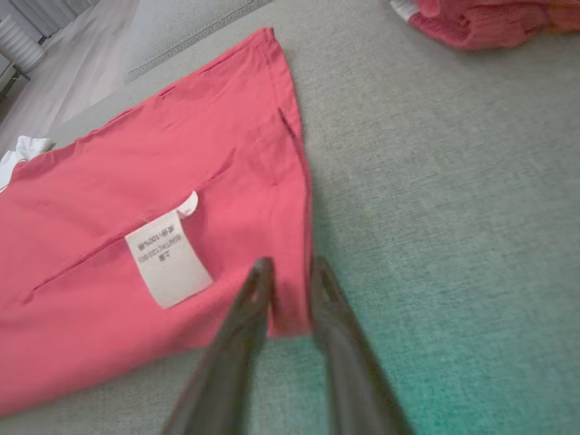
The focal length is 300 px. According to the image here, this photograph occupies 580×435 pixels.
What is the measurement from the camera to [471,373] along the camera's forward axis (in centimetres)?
9.9

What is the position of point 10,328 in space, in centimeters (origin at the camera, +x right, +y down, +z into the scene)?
(-17.7, 7.0, 17.4)

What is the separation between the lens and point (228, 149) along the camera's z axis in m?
0.182

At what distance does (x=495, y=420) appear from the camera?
0.091 metres

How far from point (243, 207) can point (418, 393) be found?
108 mm

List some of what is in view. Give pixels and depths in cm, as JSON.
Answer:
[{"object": "crumpled red garment", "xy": [502, 22], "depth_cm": 14.4}]

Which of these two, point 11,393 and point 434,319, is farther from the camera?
point 11,393

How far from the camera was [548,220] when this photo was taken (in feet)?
0.368

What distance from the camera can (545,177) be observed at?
0.120 metres

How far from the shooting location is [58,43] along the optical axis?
2.732 metres

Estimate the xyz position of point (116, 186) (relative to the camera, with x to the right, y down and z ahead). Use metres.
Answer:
(-0.121, -0.022, 0.207)

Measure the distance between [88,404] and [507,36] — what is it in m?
0.281

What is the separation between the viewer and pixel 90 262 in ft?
0.569

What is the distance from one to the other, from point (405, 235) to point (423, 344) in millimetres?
44

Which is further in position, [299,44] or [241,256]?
[299,44]

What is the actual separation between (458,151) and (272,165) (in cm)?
8.8

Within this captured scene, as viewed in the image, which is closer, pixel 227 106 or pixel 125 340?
pixel 125 340

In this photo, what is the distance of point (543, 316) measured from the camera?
0.099m
